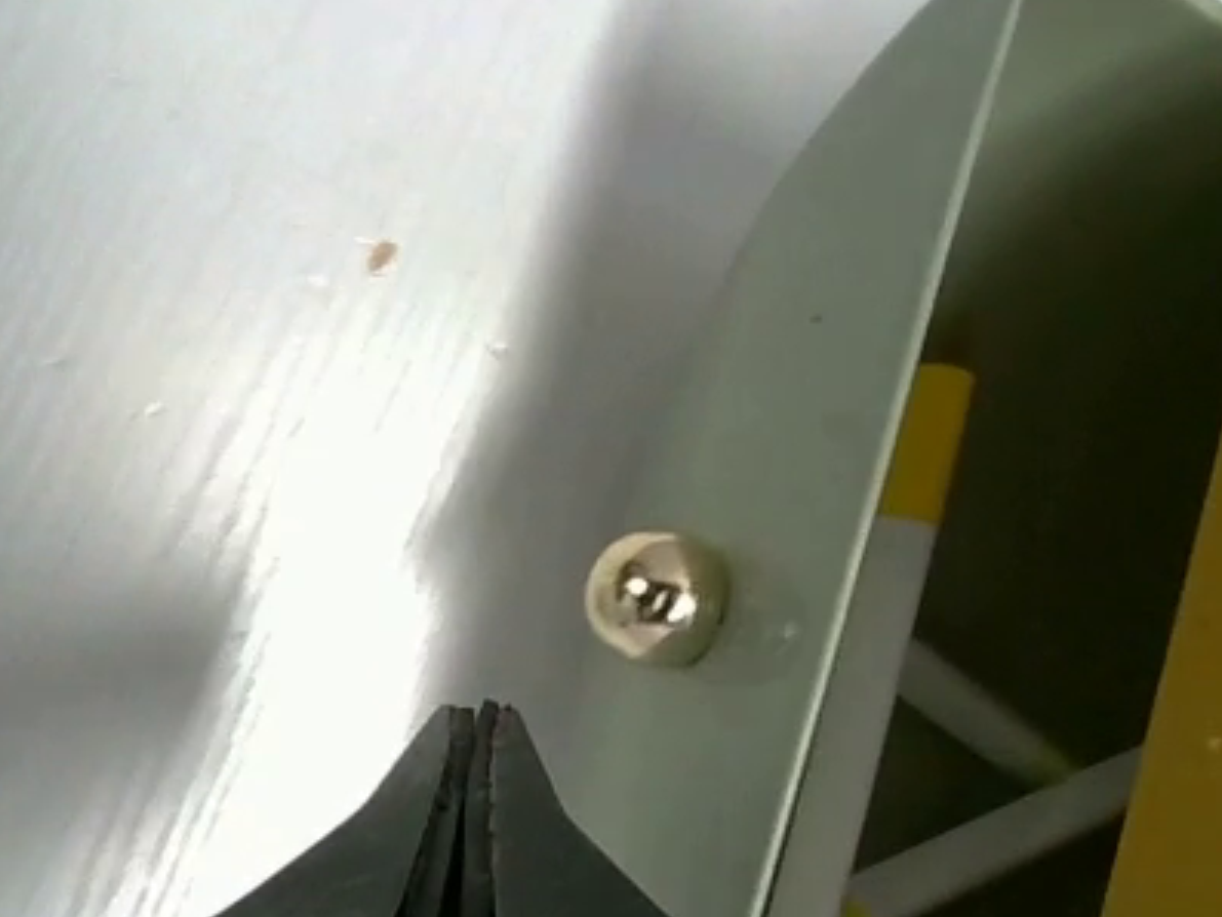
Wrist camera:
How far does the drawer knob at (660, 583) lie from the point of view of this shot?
7in.
